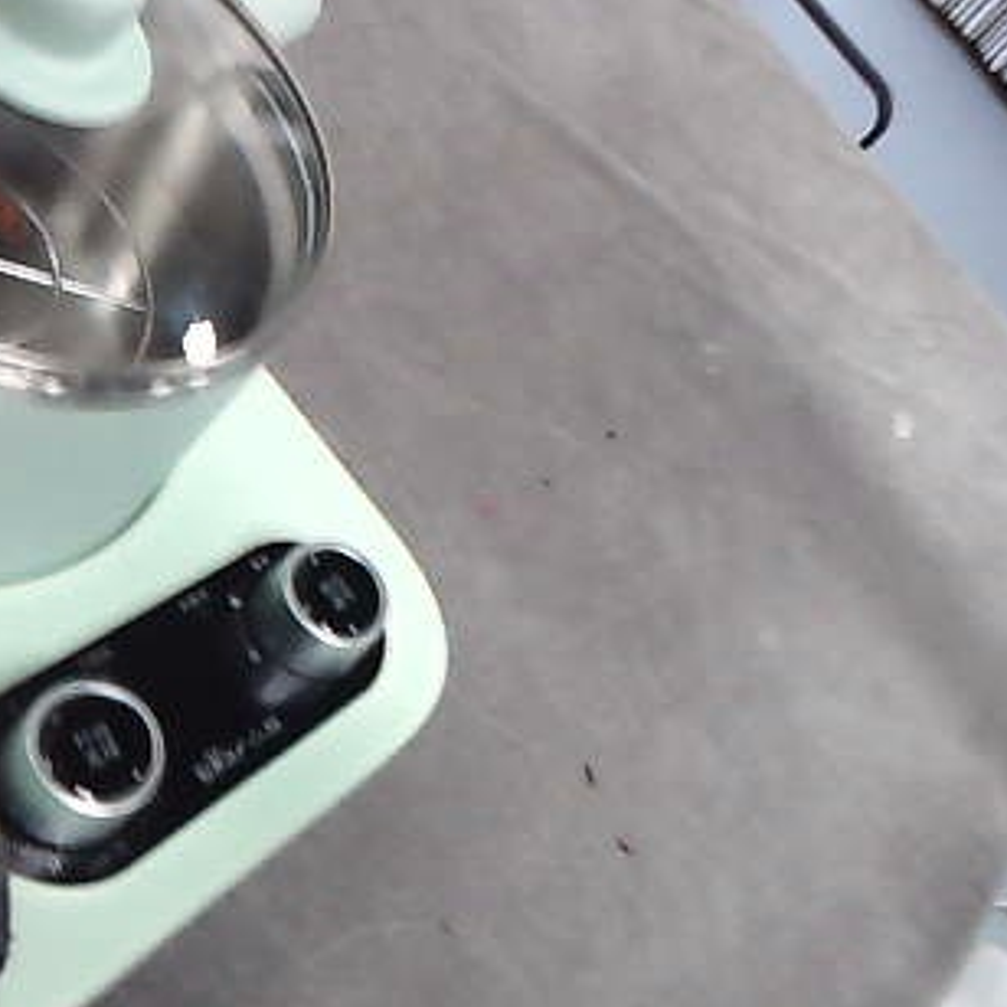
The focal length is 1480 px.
[request] The knob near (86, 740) would linger in the frame longest under a pan in which direction, left or right?
[reply] Left.
[request] Because of the knob, which side of the frame is the risky lane, right or left?
[reply] Left.
